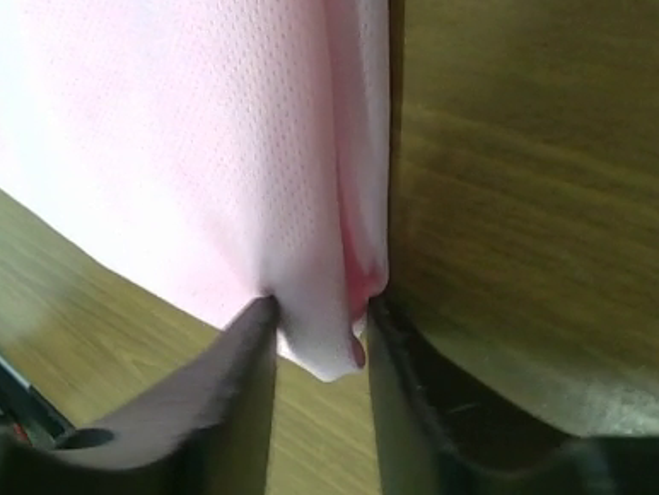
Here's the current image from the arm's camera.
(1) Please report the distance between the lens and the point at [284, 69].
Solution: roughly 130mm
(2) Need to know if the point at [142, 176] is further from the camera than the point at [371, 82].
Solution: yes
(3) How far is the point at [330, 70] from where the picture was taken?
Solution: roughly 130mm
